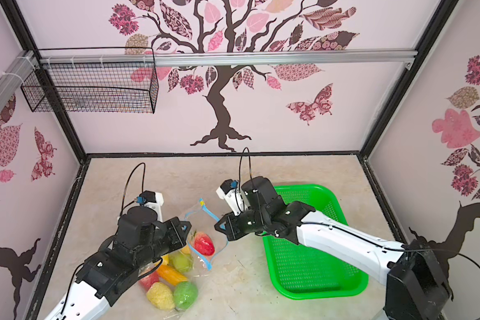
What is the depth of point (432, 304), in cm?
46.3
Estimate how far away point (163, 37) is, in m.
0.91
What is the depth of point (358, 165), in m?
1.21
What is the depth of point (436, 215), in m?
0.83
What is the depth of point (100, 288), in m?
0.49
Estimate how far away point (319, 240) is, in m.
0.57
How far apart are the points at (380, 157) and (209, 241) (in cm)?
84.2
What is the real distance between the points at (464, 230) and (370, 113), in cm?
53.9
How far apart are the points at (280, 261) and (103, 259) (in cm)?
58.8
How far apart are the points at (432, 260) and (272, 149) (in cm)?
85.5
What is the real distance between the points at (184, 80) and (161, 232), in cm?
60.5
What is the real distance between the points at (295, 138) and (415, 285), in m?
0.86
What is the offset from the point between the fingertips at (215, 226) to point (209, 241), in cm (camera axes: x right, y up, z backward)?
-1.7, -4.1, -0.8
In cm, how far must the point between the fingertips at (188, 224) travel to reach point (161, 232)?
11.6
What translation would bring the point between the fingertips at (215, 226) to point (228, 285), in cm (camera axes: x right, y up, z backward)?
4.1, -18.8, -7.2
